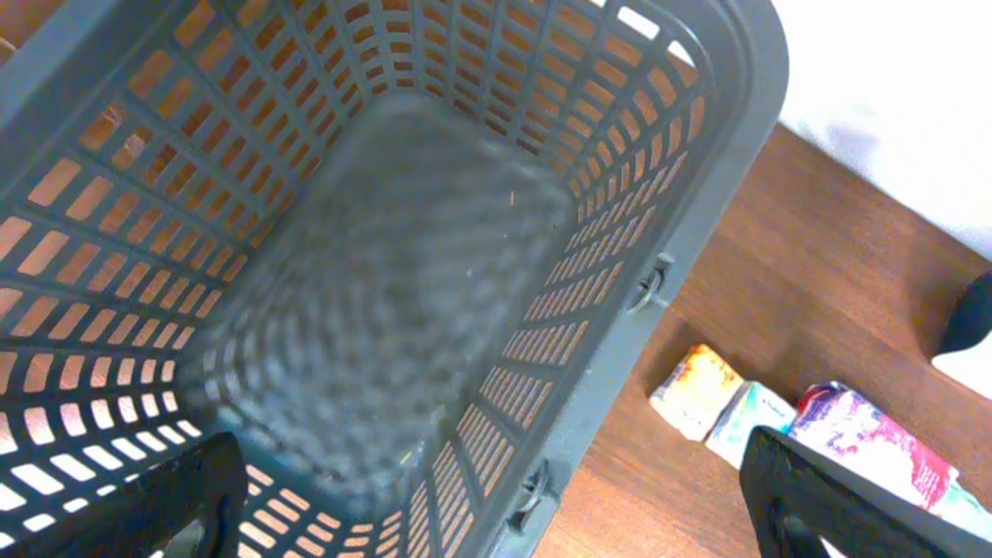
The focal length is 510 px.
Please say if the grey basket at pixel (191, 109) is on the left or right of the tool.
left
Robot, how far up or down in your own frame do you need to shift to line up with the grey basket?
up by 32 mm
i need the depth for the grey basket
302 mm
